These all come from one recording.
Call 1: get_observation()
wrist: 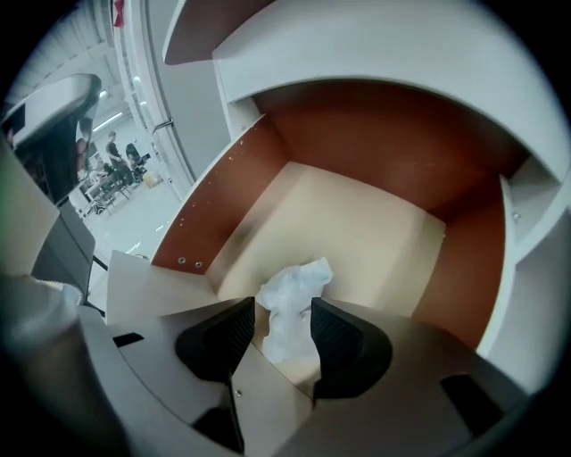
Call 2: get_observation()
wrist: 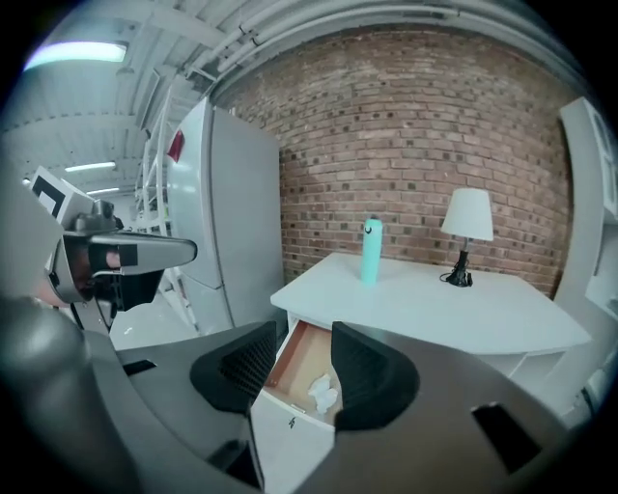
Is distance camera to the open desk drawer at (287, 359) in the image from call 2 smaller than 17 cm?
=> No
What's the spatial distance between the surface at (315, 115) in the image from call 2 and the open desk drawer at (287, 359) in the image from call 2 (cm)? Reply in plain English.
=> From the surface at (315, 115) in the image from call 2 to the open desk drawer at (287, 359) in the image from call 2 it is 124.6 cm.
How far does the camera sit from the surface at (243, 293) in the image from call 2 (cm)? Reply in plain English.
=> The camera sees the surface at (243, 293) in the image from call 2 at a depth of 71.1 cm.
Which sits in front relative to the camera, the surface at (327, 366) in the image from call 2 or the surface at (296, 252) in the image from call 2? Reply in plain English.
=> Of the surface at (327, 366) in the image from call 2 and the surface at (296, 252) in the image from call 2, the one in front from the camera's view is the surface at (327, 366) in the image from call 2.
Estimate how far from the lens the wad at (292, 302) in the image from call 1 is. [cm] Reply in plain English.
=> The image puts the wad at (292, 302) in the image from call 1 at a depth of 12.1 cm.
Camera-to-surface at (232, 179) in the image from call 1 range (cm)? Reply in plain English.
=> The surface at (232, 179) in the image from call 1 lies at roughly 16.9 cm from the camera.
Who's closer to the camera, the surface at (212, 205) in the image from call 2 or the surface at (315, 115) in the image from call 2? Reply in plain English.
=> Between the surface at (212, 205) in the image from call 2 and the surface at (315, 115) in the image from call 2, the lens is nearest to the surface at (212, 205) in the image from call 2.
